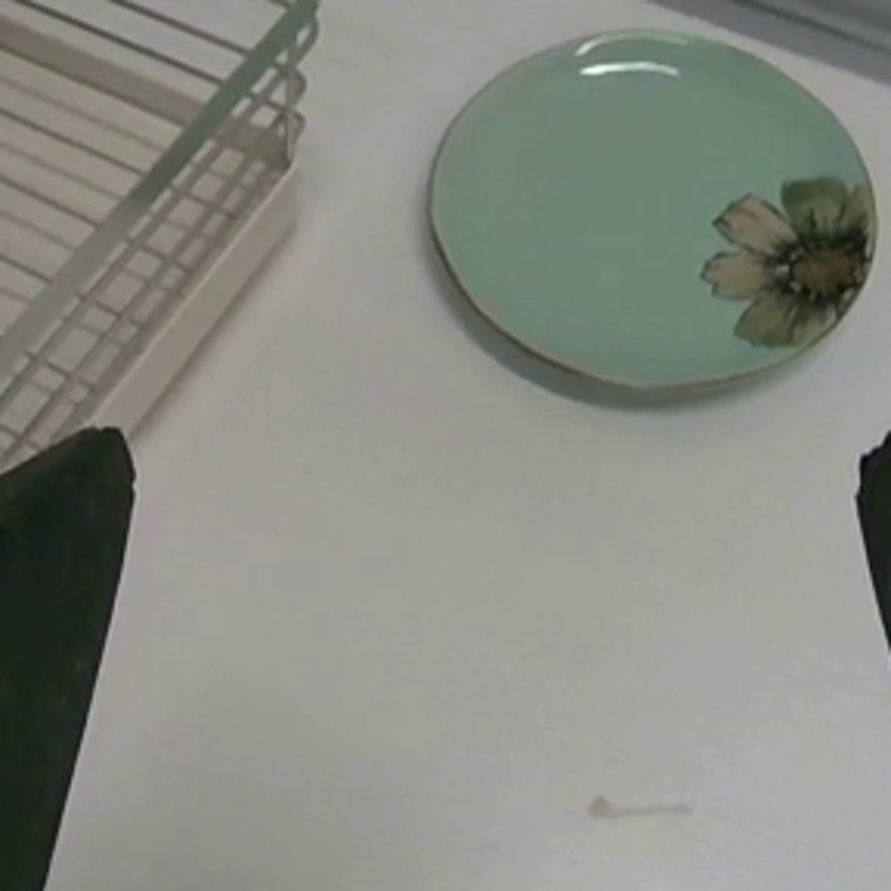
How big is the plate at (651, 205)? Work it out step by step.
Actual size ≈ 19.7 cm
Opposite edges: (431, 211), (873, 211)
Size in the image = 873 − 431 = 442 px
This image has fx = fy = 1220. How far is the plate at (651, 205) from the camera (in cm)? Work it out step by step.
Distance = focal length × actual size / size in the image = 1220 × 19.7 / 442 = 54.4 cm
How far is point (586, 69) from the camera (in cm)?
59.6
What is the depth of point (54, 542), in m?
0.123
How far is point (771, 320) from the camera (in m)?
0.519
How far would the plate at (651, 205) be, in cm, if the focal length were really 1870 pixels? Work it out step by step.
Distance = focal length × actual size / size in the image = 1870 × 19.7 / 442 = 83.3 cm
